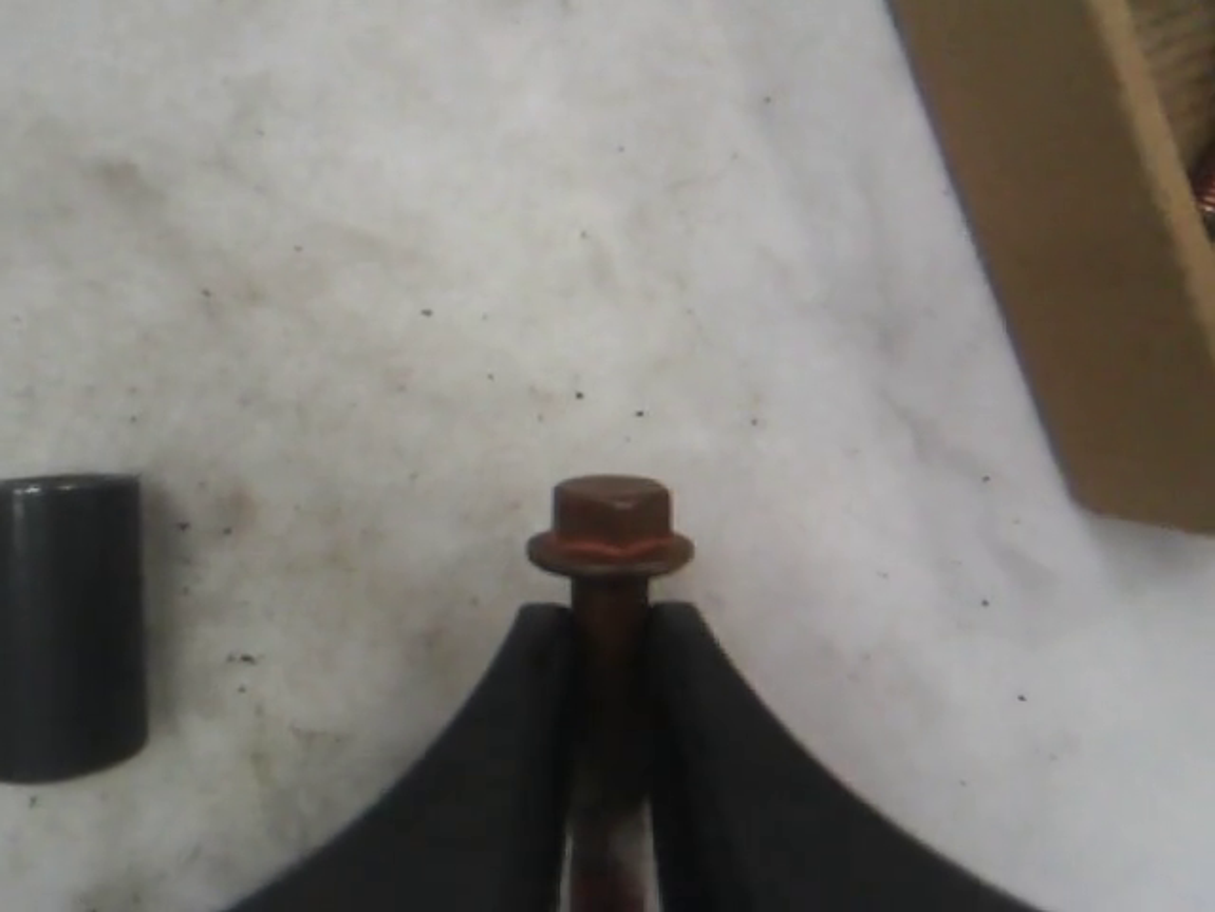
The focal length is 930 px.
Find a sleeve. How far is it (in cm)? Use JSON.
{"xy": [71, 624], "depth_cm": 10.8}
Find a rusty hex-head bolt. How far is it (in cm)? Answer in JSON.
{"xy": [608, 538], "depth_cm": 10.7}
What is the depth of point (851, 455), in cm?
15.4
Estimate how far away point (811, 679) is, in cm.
15.2
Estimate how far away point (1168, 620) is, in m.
0.173
